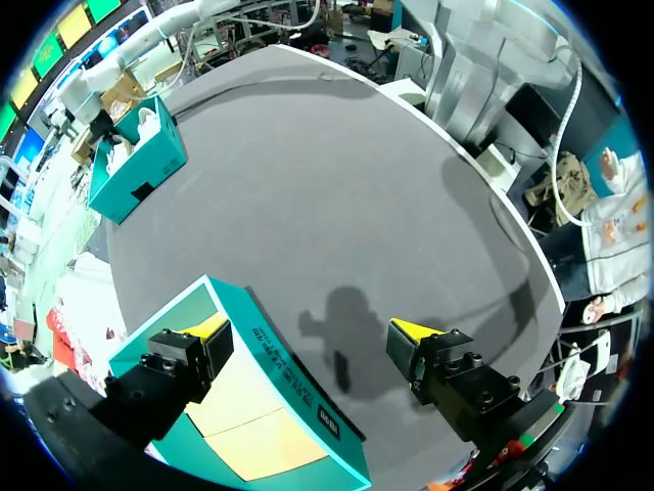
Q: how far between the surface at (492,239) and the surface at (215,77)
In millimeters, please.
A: Around 1158 mm.
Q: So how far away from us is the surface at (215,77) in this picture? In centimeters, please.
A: I'd say 66.2 cm.
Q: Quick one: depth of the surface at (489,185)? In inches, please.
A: 16.6 in.
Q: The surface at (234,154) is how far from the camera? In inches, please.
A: 18.9 in, roughly.
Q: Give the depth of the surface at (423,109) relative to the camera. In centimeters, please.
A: Around 84.0 cm.
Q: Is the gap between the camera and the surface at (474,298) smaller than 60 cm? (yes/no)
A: yes
